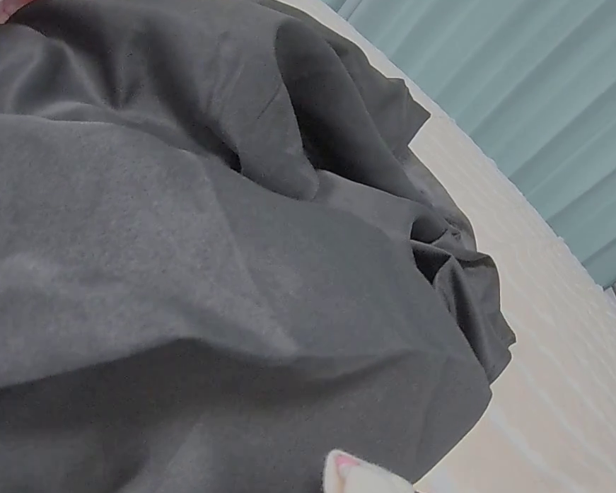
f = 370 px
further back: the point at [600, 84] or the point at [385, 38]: the point at [385, 38]
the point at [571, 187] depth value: 1017mm
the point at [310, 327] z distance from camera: 69mm
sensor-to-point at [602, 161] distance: 934mm
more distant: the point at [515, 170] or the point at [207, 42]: the point at [515, 170]
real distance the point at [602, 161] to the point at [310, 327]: 1305mm
